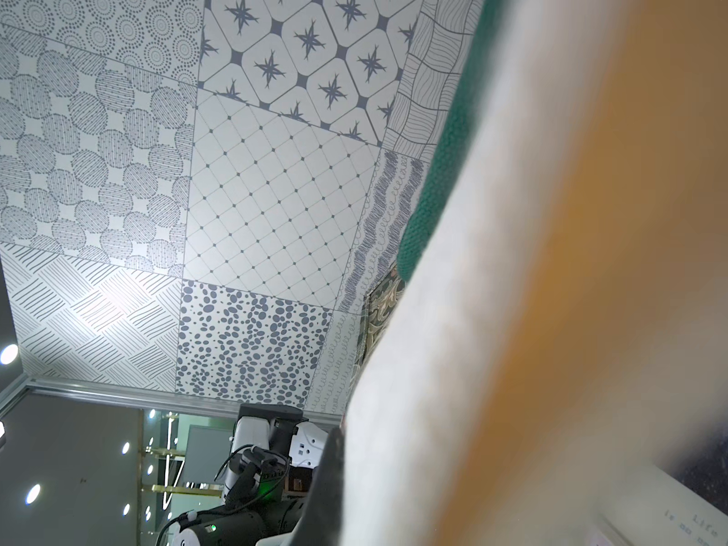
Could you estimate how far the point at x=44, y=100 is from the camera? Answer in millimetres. ~466 millimetres
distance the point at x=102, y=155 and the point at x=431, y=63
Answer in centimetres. ~60.6 centimetres
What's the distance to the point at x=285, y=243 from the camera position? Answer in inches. ~25.0 inches
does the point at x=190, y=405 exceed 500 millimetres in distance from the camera yes
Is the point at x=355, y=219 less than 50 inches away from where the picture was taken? yes
